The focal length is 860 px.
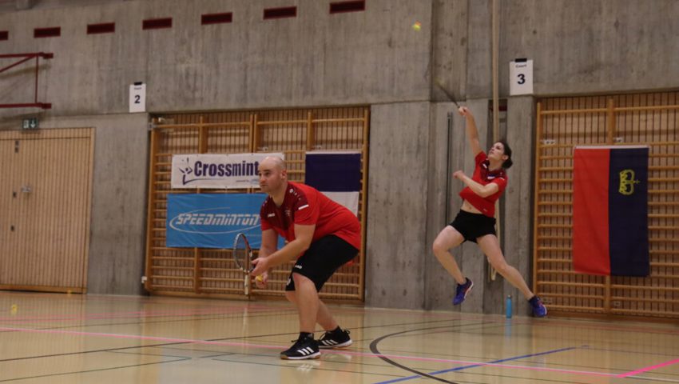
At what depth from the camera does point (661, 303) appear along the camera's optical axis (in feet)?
44.6

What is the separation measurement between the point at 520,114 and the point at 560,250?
2.38 metres

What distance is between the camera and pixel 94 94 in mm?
18234

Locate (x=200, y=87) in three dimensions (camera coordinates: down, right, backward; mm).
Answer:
(-2100, -2808, -17250)

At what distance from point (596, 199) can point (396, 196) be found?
3453 mm

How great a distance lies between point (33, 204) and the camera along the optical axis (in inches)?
738

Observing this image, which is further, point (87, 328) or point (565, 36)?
point (565, 36)

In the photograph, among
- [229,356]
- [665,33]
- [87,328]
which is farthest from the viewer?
[665,33]

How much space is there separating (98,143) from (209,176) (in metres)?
2.77

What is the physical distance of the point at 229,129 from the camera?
56.8ft

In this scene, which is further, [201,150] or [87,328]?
[201,150]

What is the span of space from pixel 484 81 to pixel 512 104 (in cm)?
64

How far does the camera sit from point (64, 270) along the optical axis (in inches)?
721

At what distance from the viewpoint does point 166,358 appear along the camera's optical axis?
666 cm

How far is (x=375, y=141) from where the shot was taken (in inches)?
617

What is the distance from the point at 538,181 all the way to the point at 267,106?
5.44 metres

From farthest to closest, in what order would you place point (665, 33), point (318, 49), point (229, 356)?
point (318, 49) > point (665, 33) > point (229, 356)

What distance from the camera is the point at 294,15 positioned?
54.1 feet

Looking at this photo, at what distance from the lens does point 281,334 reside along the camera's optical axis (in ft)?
30.2

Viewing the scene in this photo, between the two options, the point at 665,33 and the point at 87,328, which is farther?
the point at 665,33

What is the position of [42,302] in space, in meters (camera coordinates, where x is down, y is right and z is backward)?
(1.89, -5.11, -14.74)

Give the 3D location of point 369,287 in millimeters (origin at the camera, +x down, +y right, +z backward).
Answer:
(1727, 542, -15492)

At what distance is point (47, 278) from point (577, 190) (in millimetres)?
11272
